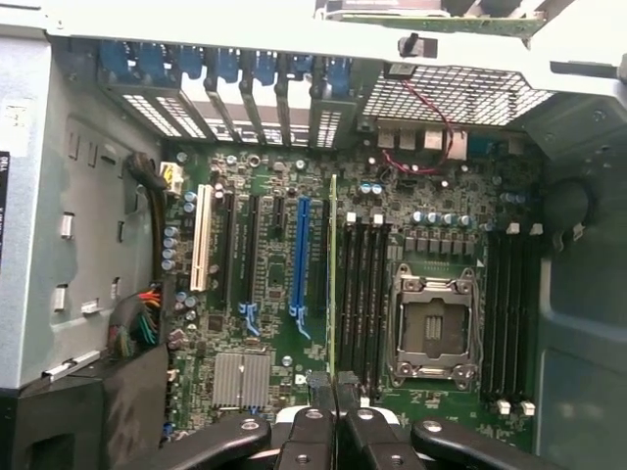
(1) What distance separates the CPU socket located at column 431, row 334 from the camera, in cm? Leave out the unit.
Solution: 32.6
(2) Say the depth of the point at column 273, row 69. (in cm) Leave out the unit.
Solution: 21.3
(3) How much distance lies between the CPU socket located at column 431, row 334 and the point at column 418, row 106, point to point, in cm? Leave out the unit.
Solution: 18.5
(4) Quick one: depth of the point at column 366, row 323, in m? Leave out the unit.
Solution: 0.324
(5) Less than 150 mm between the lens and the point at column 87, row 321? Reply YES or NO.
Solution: NO
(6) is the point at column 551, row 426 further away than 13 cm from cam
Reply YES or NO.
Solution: YES
